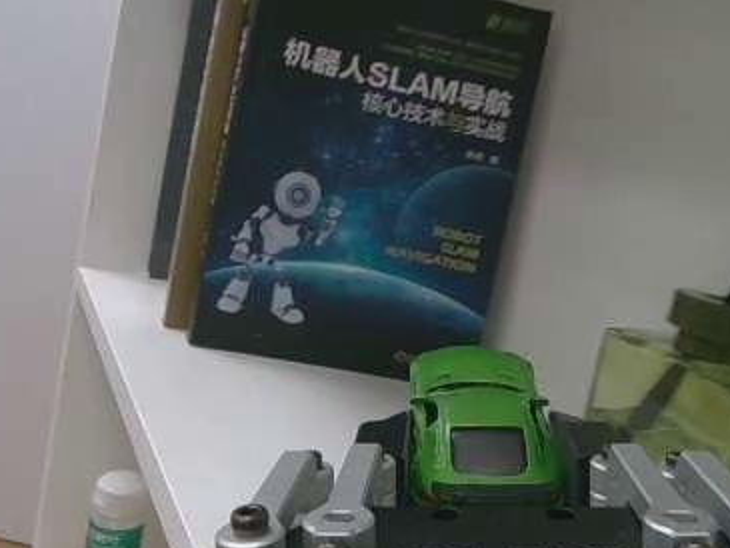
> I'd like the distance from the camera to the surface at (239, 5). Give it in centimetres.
50.7 centimetres.
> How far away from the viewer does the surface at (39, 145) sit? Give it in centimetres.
198.0 centimetres.
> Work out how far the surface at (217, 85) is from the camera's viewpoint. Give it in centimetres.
51.5 centimetres.
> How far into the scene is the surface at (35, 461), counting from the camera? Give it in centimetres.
209.2 centimetres.
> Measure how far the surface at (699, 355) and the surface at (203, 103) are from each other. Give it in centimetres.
34.5 centimetres.
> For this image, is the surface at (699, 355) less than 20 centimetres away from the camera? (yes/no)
No.
